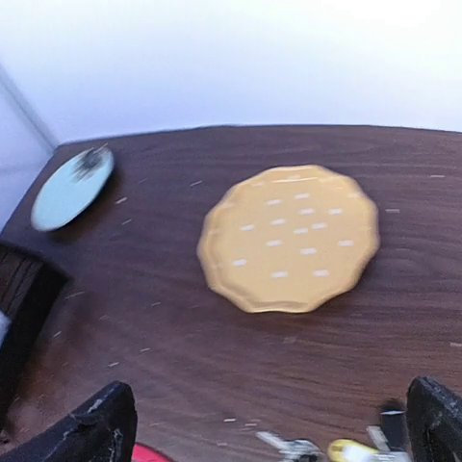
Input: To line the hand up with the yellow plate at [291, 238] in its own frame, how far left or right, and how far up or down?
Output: Right 1.0 in, then down 2.7 in.
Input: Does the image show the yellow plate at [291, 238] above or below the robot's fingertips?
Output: Above.
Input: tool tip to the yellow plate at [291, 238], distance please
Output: 11.1 in.
